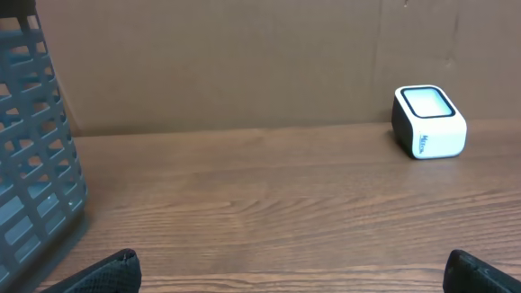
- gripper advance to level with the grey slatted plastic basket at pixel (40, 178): 0.17 m
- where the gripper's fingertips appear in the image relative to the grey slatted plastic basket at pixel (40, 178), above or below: Below
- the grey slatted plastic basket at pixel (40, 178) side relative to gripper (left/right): Left
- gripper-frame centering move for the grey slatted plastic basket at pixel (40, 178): 0.24 m left, 0.06 m down
